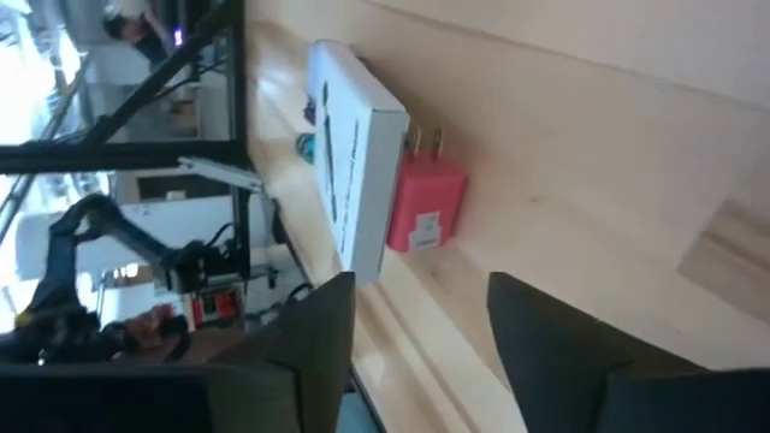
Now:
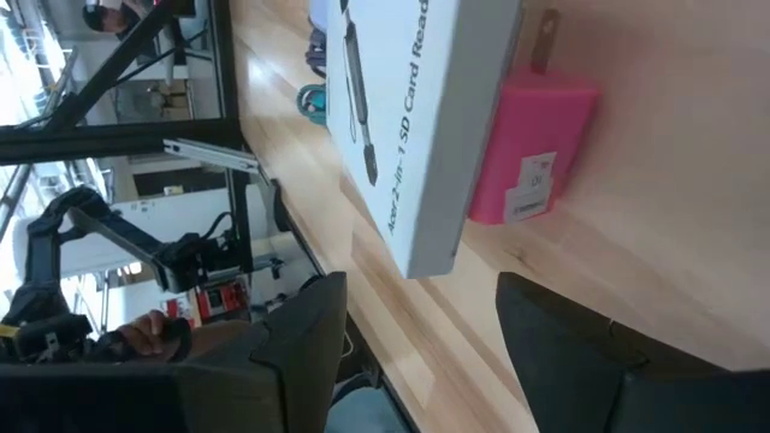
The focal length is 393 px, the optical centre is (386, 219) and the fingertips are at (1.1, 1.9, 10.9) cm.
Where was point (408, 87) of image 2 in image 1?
[349, 171]
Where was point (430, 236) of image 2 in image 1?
[362, 257]
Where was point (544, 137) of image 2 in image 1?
[430, 203]
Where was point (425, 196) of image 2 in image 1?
[357, 235]
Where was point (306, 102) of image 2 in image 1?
[302, 145]
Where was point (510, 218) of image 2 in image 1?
[414, 249]
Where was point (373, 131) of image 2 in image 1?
[335, 187]
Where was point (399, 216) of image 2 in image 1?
[345, 244]
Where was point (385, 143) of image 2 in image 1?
[340, 198]
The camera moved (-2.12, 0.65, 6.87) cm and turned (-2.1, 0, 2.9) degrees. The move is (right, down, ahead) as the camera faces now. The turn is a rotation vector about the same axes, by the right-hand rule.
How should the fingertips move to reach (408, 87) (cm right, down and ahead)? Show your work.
In image 1: (349, 171)
Lens distortion: small
With the camera's turn undone = (349, 171) rotated by (2.1, 0, -2.9) degrees = (346, 158)
Disparity in y = 158 - 87 = 71 px
Pixels from centre = 158 - 219 = -61 px
Depth = (focal length * move down - pixels from centre * move ahead) / disparity = (393 * 0.65 - (-61) * 6.87) / 71 = (255.45 - (-419.07)) / 71 = 674.52 / 71 = 9.5 cm
Right of the camera = (x - centre x) * depth / focal length = (408 - 386) * 9.5 / 393 = 0.5 cm
Down from the camera = (y - centre y) * depth / focal length = (87 - 219) * 9.5 / 393 = -3.2 cm
Offset = (right, down, depth) - fingertips = (0.5, -3.2, 9.5) - (1.1, 1.9, 10.9) = (-0.6, -5.1, -1.4) cm
Between the fingers? no
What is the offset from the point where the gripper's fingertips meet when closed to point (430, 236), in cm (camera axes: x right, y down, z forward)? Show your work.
In image 1: (362, 257)
Lens distortion: small
With the camera's turn undone = (362, 257) rotated by (2.1, 0, -2.9) degrees = (364, 244)
Disparity in x = 364 - 430 = -66 px
Pixels from centre = 364 - 386 = -22 px
Depth = (focal length * move right - pixels from centre * move ahead) / disparity = (393 * (-2.12) - (-22) * 6.87) / (-66) = (-833.16 - (-151.14)) / (-66) = -682.02 / (-66) = 10.3 cm
Right of the camera = (x - centre x) * depth / focal length = (430 - 386) * 10.3 / 393 = 1.2 cm
Down from the camera = (y - centre y) * depth / focal length = (236 - 219) * 10.3 / 393 = 0.4 cm
Offset = (right, down, depth) - fingertips = (1.2, 0.4, 10.3) - (1.1, 1.9, 10.9) = (0.1, -1.5, -0.6) cm
Between the fingers? maybe
